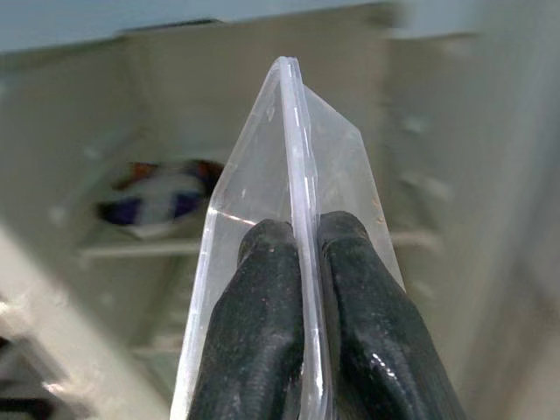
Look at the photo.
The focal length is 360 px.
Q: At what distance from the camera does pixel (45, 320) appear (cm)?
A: It's 34.6 centimetres away.
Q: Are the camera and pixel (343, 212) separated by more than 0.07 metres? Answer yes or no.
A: yes
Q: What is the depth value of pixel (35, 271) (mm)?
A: I'd say 336 millimetres.
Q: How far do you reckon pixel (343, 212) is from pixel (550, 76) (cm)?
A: Looks like 16.4 centimetres.
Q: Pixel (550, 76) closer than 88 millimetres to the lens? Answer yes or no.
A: no
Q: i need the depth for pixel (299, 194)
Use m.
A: Estimated at 0.094 metres.
